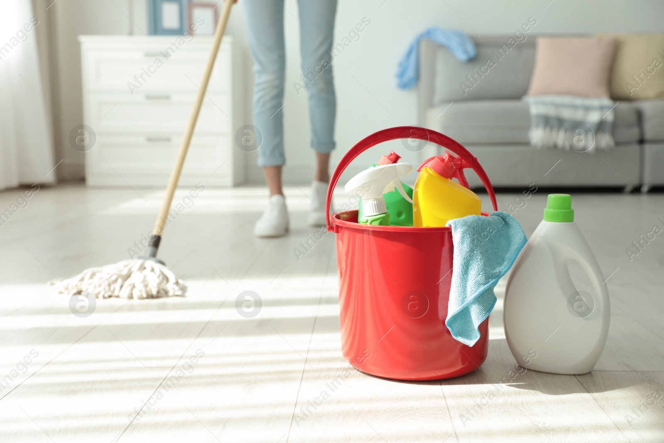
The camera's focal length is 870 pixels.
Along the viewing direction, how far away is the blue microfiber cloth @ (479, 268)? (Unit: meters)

Around 1.287 m

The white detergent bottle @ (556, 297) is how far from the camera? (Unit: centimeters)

Around 131.6 cm

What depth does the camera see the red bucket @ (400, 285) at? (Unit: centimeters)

Around 131.1 cm

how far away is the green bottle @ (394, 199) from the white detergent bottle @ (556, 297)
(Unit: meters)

Around 0.300 m

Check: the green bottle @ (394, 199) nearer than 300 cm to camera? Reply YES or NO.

YES

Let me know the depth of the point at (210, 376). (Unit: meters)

Around 1.363 m

